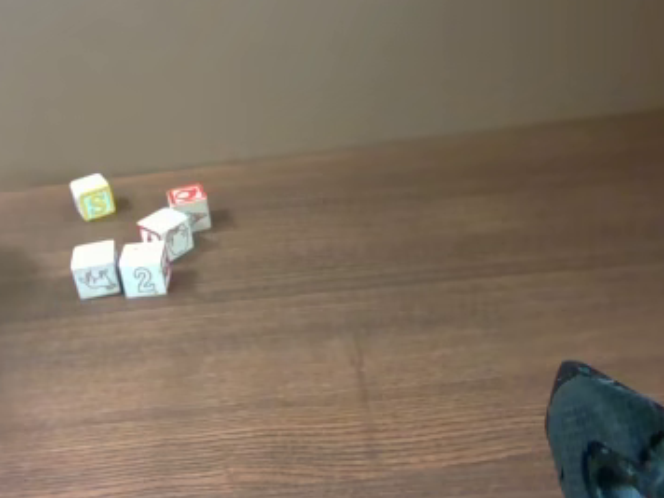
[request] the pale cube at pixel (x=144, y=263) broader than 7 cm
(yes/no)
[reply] no
